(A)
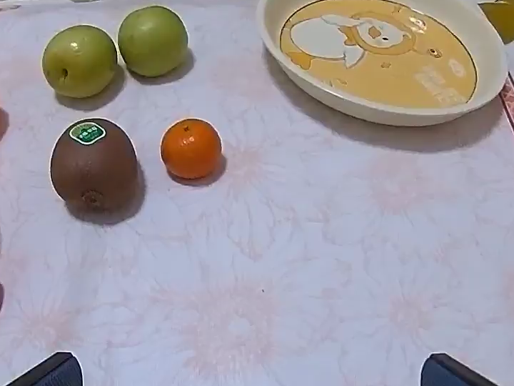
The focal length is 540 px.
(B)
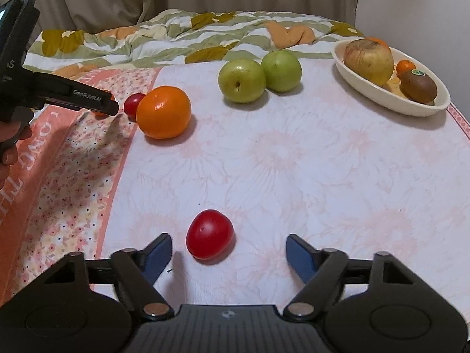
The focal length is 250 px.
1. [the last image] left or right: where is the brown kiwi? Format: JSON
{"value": "right"}
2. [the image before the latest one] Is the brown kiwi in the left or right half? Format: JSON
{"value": "left"}
